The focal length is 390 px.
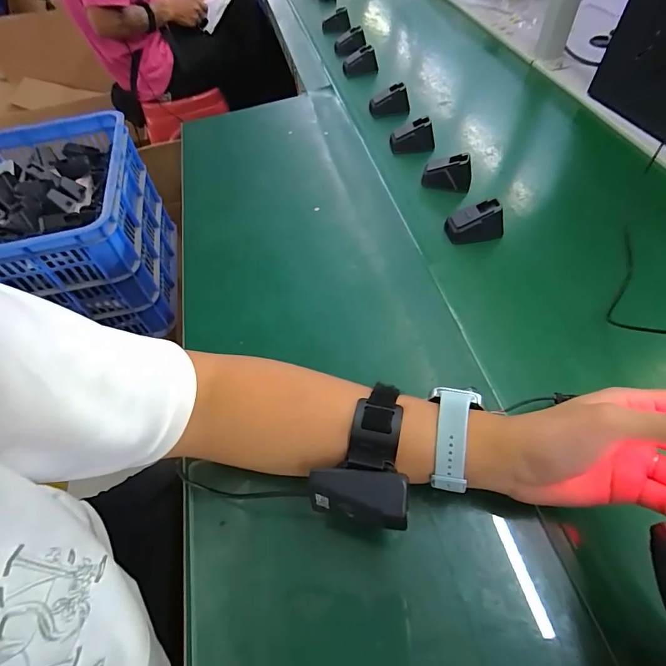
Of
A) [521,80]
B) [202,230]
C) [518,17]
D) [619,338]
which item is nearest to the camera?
[619,338]

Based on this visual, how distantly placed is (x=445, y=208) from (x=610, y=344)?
10.30 inches

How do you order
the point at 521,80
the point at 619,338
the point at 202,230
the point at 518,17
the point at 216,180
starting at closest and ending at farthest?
the point at 619,338
the point at 202,230
the point at 216,180
the point at 521,80
the point at 518,17

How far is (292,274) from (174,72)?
126.3 centimetres

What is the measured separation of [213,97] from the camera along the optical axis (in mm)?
1391

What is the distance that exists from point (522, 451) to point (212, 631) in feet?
1.687

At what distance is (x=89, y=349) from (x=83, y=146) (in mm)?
854

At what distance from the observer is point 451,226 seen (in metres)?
0.490

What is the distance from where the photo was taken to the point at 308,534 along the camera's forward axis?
63.4cm

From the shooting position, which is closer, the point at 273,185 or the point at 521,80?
the point at 273,185

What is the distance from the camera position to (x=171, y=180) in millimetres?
1088

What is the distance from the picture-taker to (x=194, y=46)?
51.74 inches

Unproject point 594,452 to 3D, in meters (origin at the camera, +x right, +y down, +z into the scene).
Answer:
(0.157, 0.072, 0.233)

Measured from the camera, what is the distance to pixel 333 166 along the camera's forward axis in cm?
62.0

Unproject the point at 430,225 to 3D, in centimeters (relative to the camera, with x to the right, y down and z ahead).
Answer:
(13.0, -14.4, 52.2)

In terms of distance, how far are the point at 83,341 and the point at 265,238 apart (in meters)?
0.324

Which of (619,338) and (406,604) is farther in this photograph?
(406,604)

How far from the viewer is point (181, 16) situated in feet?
4.149

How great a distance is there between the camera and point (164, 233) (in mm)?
977

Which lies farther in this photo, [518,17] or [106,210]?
[518,17]

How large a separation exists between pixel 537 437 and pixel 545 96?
0.739 meters

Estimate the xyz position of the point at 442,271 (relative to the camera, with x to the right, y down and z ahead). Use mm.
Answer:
(134, -75, 477)

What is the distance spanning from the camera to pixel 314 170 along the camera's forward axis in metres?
0.615
